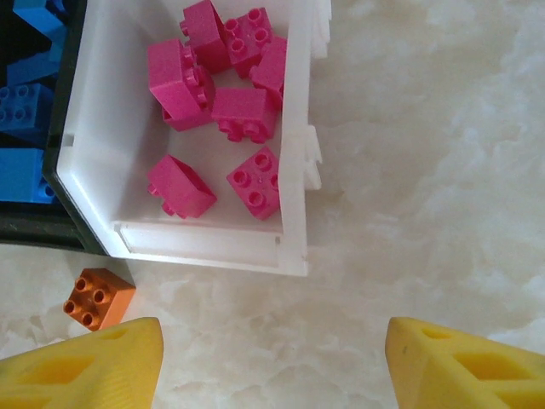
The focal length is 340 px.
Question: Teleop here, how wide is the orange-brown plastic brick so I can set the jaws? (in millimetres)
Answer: 35 millimetres

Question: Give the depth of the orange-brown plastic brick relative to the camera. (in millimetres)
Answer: 212 millimetres

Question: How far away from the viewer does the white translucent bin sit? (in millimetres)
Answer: 186 millimetres

